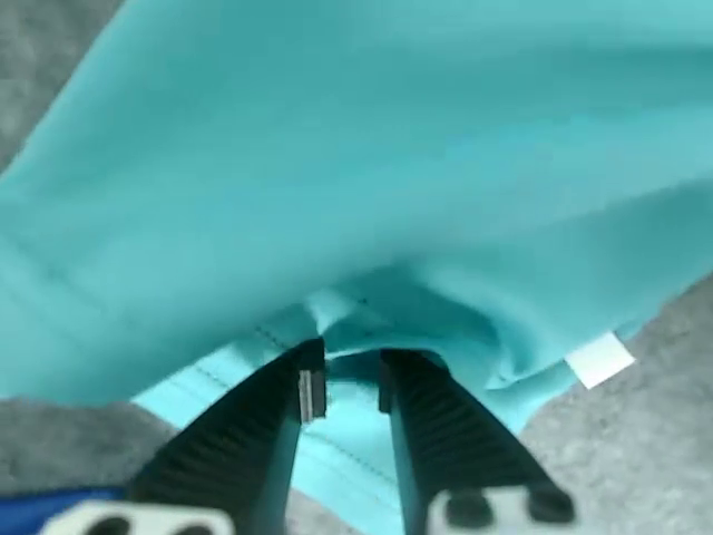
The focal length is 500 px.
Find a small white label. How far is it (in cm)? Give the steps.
Location: (602, 359)
Opposite edges: (576, 374), (623, 345)
Apparent size = √((623 − 576)² + (374 − 345)²) = 55 px
True size ≈ 1.4 cm
Distance = focal length × true size / apparent size = 500 × 1.4 / 55 = 12.7 cm
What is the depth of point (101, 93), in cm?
10.1
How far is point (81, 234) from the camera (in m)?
0.109
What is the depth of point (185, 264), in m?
0.112
